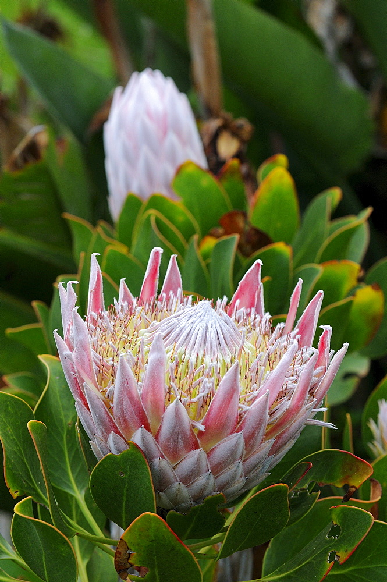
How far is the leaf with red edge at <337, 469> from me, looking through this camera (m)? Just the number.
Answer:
0.488
